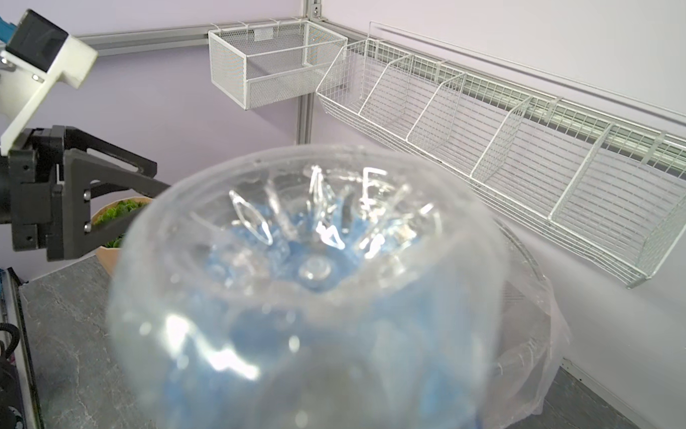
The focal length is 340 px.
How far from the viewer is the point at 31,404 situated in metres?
0.477

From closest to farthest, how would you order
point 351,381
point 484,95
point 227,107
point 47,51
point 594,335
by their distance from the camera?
point 351,381 → point 47,51 → point 484,95 → point 594,335 → point 227,107

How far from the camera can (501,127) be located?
0.608m

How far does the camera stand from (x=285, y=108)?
0.918 metres

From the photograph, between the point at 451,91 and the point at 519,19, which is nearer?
the point at 519,19

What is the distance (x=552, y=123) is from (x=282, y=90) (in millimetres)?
478

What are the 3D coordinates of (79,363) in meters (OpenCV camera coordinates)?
(-0.425, 0.224, 0.532)

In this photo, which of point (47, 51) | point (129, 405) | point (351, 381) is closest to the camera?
point (351, 381)

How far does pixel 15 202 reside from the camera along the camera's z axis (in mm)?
199

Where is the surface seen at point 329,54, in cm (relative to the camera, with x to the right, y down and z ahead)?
(-3.3, -35.1, 76.7)

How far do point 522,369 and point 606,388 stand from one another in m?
0.463

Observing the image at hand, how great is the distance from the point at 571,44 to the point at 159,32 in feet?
2.235

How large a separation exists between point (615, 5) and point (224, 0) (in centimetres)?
65.2

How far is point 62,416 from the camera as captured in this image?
18.89 inches

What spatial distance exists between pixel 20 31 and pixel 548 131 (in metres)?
0.650

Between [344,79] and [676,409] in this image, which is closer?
[676,409]

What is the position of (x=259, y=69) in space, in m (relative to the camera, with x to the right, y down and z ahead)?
(-0.160, -0.260, 0.617)

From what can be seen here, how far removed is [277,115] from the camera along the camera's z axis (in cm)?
91.2

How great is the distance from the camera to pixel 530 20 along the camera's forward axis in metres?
0.517

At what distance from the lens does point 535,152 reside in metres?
0.589

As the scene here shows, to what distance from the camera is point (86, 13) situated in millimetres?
511

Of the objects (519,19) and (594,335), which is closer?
(519,19)

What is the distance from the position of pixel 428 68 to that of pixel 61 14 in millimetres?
640
